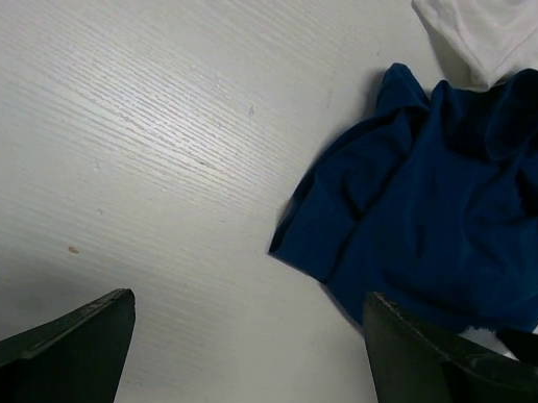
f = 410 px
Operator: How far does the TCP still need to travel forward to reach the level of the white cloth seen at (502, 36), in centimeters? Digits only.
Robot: 26.1
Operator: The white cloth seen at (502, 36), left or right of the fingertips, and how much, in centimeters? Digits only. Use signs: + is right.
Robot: 19.7
